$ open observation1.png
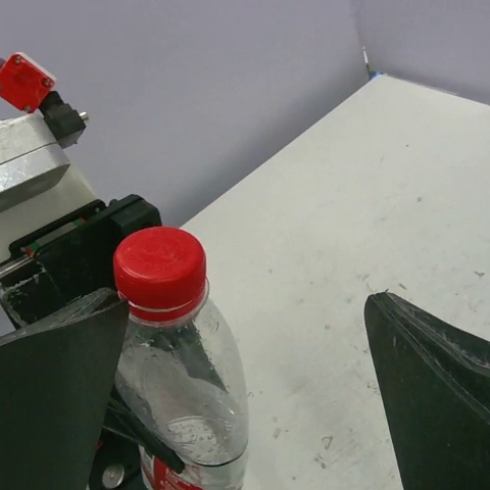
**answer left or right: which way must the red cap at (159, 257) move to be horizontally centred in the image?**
right

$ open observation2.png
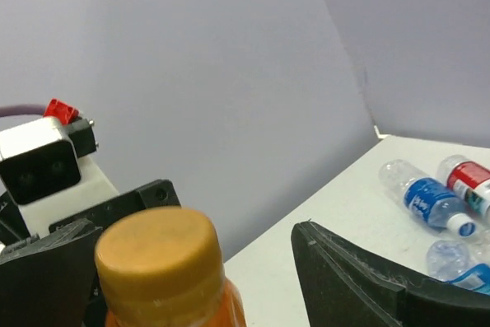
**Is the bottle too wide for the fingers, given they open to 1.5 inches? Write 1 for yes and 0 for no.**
1

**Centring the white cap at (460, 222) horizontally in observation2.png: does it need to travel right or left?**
left

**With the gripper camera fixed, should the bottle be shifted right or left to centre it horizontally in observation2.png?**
left

